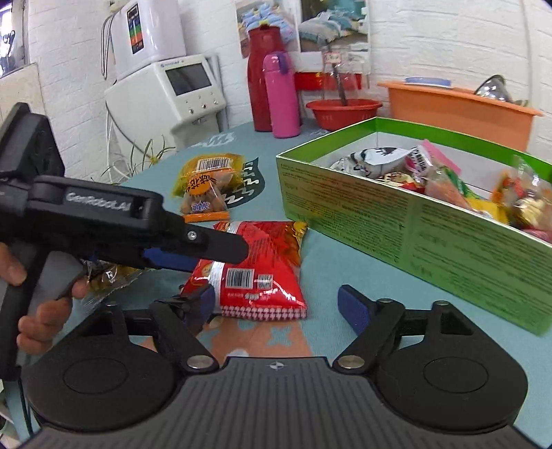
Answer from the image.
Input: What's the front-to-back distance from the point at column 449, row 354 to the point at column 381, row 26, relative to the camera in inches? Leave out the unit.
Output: 16.0
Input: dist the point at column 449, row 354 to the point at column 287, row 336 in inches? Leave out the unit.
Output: 4.6
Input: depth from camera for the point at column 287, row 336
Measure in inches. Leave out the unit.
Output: 6.1
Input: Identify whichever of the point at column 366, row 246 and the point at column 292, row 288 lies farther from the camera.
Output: point at column 366, row 246
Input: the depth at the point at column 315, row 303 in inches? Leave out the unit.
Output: 6.9
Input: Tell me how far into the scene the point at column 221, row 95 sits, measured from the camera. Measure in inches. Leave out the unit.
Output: 30.5
